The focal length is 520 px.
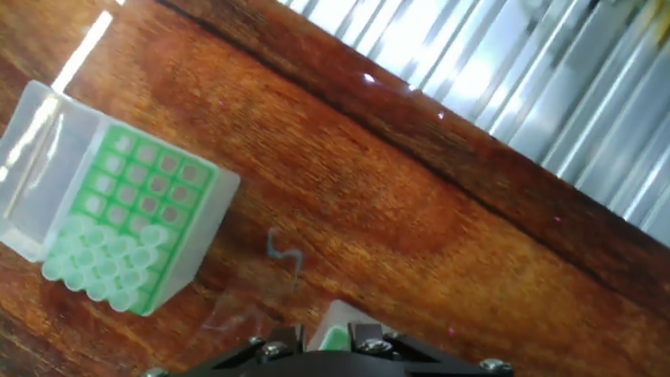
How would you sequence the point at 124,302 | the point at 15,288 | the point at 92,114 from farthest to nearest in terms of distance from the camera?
1. the point at 15,288
2. the point at 92,114
3. the point at 124,302

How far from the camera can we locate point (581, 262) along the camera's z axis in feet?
1.72

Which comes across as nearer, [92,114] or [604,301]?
[92,114]

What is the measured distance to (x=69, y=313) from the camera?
0.52 meters

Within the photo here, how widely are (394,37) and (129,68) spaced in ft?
0.88

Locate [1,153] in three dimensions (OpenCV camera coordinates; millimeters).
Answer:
(-277, -29, 433)

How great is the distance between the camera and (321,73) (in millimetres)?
525

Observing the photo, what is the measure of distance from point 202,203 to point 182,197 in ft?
0.05

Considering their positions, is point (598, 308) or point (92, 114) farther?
point (598, 308)

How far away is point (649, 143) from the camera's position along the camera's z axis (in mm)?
530

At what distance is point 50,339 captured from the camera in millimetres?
521

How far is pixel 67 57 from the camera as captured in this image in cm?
52.4

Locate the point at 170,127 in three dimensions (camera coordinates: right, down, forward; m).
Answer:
(-0.165, -0.061, 0.523)

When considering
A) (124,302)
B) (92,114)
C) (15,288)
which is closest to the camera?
(124,302)

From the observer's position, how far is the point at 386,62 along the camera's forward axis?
1.729 ft

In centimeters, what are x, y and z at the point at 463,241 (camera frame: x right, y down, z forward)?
(12.9, 5.3, 52.3)

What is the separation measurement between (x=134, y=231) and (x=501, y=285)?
13.80 inches

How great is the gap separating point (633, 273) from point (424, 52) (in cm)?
30.6

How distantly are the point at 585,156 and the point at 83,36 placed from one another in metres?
0.52

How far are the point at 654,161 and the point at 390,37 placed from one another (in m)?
0.29

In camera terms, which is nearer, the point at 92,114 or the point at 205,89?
the point at 92,114

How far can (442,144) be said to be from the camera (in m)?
0.52

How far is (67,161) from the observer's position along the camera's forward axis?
1.523ft
